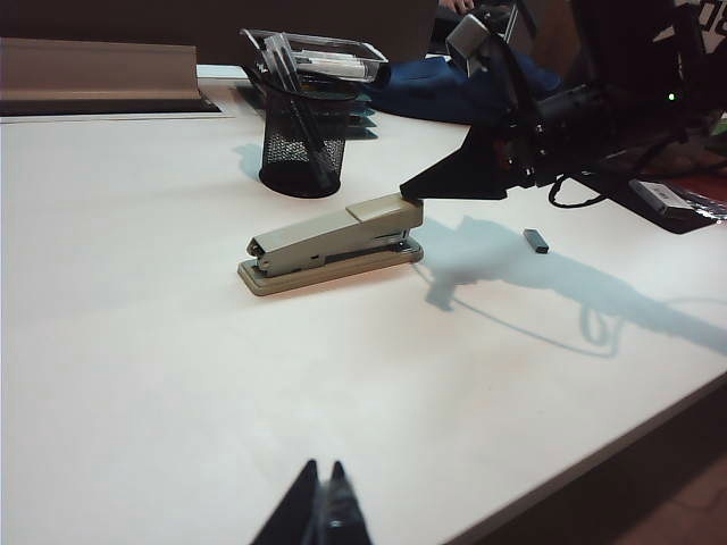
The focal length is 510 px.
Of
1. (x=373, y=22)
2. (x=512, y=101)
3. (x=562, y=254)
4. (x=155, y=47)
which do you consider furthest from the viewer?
(x=373, y=22)

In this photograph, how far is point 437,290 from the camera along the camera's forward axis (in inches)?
16.32

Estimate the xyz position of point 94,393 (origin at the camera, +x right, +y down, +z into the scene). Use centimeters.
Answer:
(-14.9, 6.4, 27.8)

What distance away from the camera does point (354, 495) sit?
257mm

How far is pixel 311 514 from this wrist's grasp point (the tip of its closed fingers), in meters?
0.010

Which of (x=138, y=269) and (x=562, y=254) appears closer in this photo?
(x=138, y=269)

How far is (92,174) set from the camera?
0.467 meters

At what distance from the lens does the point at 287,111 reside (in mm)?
467

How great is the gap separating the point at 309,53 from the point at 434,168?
1.189ft

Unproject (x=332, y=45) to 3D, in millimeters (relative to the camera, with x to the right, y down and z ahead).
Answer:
(-56, -311, 705)

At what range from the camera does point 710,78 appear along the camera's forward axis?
0.320m

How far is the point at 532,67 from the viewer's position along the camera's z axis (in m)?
0.785

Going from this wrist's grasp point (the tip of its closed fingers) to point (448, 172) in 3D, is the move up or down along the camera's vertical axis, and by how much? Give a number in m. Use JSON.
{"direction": "up", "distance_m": 0.116}

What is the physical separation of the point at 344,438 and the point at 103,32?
2.023 ft

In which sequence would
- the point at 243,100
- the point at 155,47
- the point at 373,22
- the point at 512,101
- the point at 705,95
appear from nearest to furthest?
the point at 705,95 < the point at 512,101 < the point at 155,47 < the point at 243,100 < the point at 373,22

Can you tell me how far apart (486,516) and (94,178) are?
1.379 feet

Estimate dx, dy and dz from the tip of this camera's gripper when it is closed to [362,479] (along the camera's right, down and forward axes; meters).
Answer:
(0.004, 0.067, 0.169)

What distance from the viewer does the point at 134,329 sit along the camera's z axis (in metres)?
0.320

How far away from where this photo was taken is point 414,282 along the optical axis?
41.8 centimetres

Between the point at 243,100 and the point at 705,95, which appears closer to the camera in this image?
the point at 705,95

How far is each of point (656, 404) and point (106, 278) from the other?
38.3cm

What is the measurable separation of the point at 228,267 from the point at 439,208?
0.240 meters

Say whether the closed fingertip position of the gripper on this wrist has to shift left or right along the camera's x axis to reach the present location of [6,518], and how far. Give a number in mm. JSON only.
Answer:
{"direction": "left", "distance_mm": 147}

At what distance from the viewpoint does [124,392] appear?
0.282 meters

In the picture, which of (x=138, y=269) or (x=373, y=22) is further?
(x=373, y=22)

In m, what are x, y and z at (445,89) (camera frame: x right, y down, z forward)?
(0.106, -0.270, 0.756)

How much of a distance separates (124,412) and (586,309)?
0.350m
